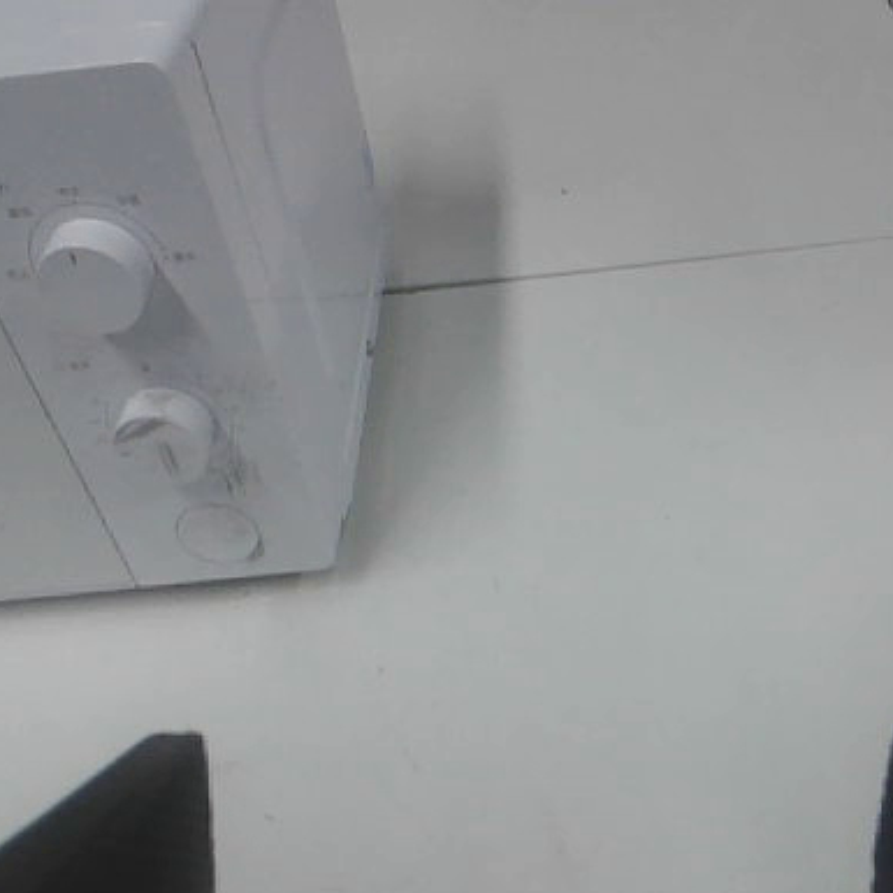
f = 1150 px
In the tool frame, the microwave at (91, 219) is offset from the fingertips by 14.8 centimetres left, 2.3 centimetres up and 31.1 centimetres forward.
To line up with the round button at (214, 532), the gripper must shift left.
Only counting the approach direction, the round button at (214, 532) is forward of the fingertip plane by 37.4 centimetres.
